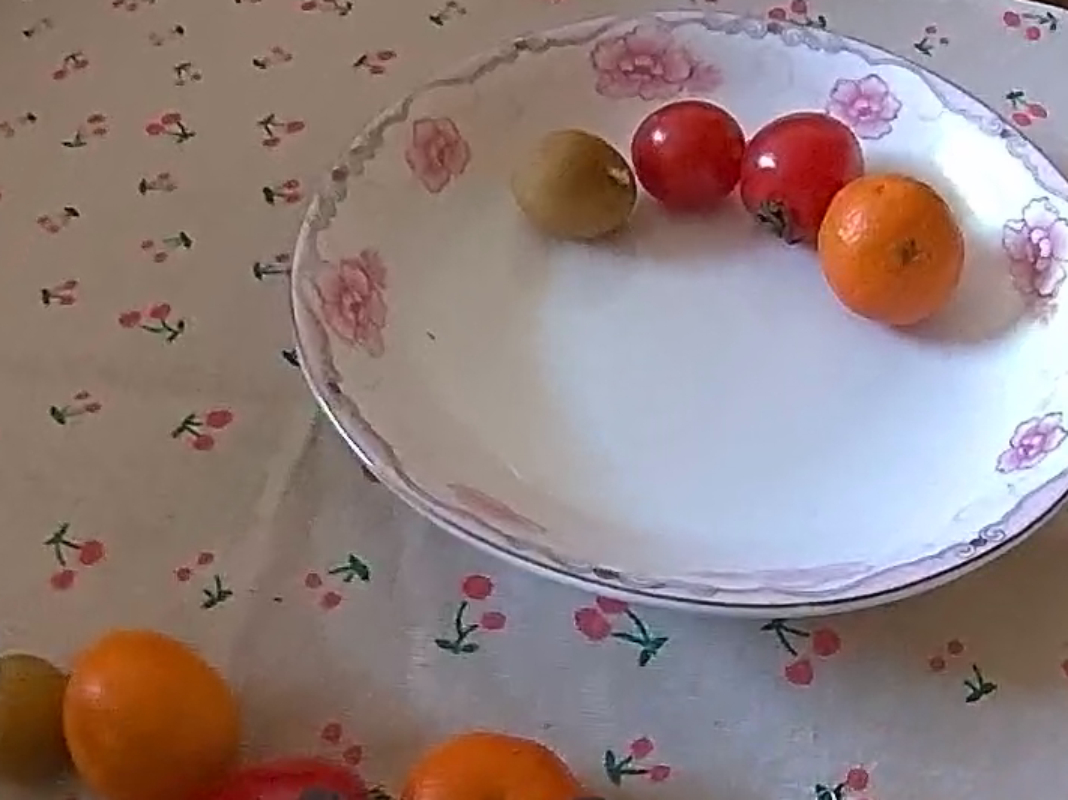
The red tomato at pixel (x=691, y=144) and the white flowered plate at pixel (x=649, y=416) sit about 7.4 centimetres from each other.
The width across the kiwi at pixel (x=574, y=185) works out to 2.8 centimetres.
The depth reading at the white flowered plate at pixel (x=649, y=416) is 24.3 centimetres.
